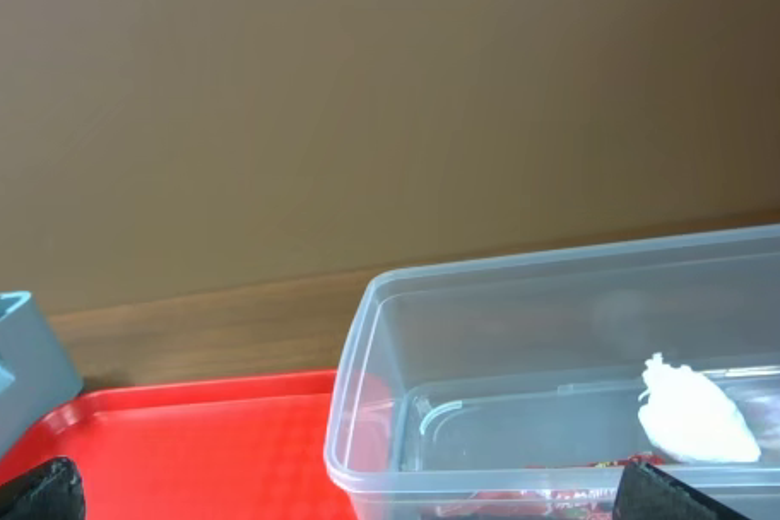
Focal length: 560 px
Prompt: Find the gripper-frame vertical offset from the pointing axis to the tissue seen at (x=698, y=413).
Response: 11.0 cm down

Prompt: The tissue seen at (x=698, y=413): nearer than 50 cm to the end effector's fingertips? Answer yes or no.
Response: yes

